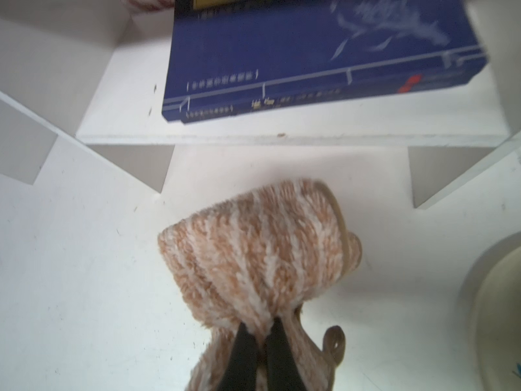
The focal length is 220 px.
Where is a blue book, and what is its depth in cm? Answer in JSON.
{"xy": [260, 54], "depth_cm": 15.5}
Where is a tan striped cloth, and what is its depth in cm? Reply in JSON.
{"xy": [269, 265], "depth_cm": 8.2}
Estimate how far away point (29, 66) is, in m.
0.16
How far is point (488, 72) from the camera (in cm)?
14.1
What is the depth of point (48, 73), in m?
0.17
